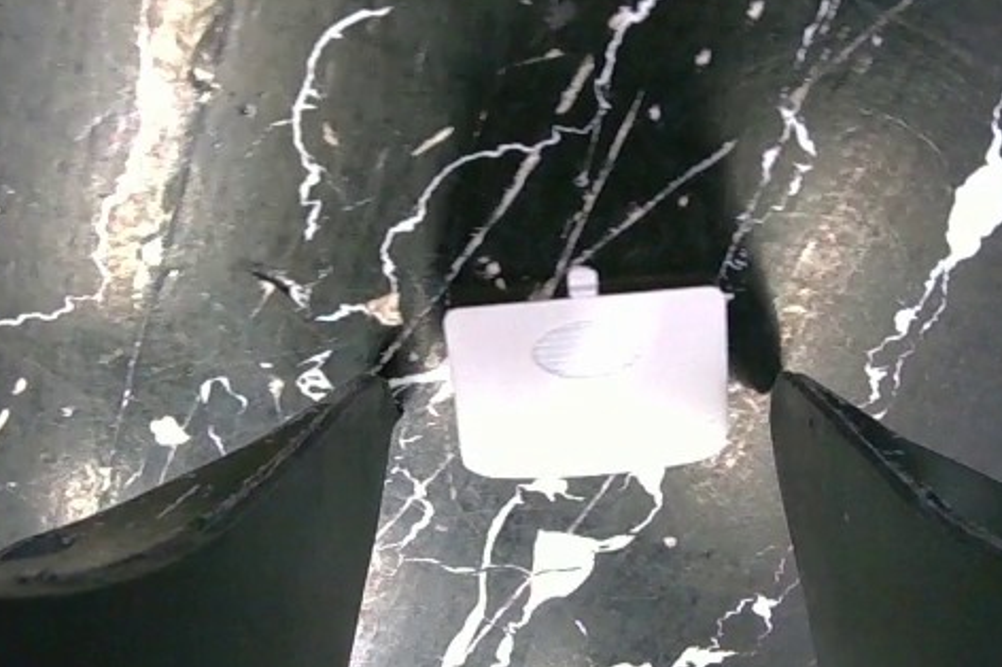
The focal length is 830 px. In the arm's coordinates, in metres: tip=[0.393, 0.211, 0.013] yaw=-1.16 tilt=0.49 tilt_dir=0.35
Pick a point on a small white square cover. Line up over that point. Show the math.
Small white square cover: at (580, 385)
Spot straight below the gripper: (582, 395)
Offset right in the picture ≈ -0.001 m
Offset up in the picture ≈ 0.004 m
Picture right, in the arm's axes = (cos(yaw), sin(yaw)) = (cos(-1.16), sin(-1.16)) = (0.399, -0.917)
Picture up, in the arm's axes = (-sin(yaw), cos(yaw)) = (0.917, 0.399)
Move = offset right * picture right + offset up * picture up = -0.001 * (0.399, -0.917) + 0.004 * (0.917, 0.399) = (0.003, 0.003) m
Target = tip + move = (0.393, 0.211) + (0.003, 0.003) = (0.396, 0.214) m
Length of the move = sqrt(0.003^2 + 0.003^2) = 0.004 m
Lined up already (within 0.02 m)? 0.004 < 0.02, so yes
